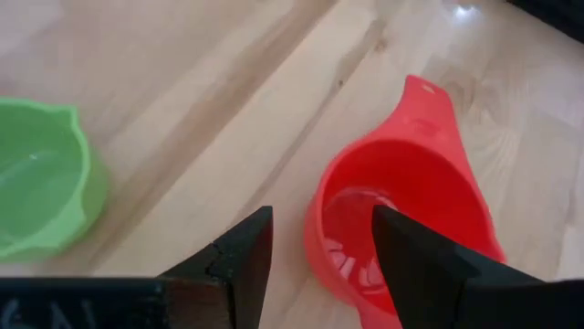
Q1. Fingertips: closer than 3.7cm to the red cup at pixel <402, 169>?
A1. Nope

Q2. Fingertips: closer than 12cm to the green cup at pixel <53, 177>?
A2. Nope

